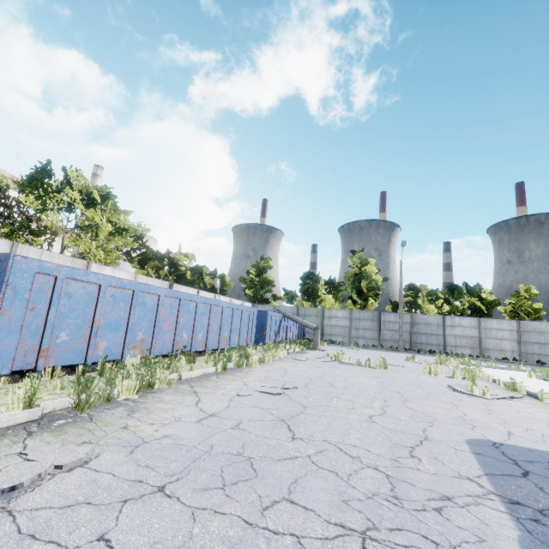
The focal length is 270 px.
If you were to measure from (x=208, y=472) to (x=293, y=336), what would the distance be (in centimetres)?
2127

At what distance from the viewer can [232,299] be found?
27.9 metres

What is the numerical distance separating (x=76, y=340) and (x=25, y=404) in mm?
2407

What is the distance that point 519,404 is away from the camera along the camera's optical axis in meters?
7.07

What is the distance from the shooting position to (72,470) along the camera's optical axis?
253 centimetres

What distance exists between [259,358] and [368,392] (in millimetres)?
4455

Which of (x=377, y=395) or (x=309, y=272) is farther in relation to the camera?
(x=309, y=272)

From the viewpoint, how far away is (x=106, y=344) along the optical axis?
22.0 feet

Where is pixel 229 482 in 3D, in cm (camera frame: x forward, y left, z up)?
(255, 42, -193)

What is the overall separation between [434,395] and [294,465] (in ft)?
19.5

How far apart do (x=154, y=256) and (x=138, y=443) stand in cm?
2107

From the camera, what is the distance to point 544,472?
3328mm

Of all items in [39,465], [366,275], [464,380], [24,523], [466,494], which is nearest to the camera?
[24,523]

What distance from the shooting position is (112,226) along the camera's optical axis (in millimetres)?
17312

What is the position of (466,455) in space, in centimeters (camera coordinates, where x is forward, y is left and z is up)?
(361, -252, -238)

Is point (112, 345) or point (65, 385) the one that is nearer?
point (65, 385)

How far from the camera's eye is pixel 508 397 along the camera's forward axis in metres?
7.54

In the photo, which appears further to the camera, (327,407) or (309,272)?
(309,272)

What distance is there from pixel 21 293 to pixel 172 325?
4389 millimetres

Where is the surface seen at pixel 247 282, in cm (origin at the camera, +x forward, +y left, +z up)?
(3531, 348, -105)

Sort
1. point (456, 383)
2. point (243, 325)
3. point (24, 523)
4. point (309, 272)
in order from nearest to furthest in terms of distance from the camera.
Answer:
point (24, 523)
point (456, 383)
point (243, 325)
point (309, 272)

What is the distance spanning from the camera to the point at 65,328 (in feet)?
18.9

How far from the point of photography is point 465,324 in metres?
26.0
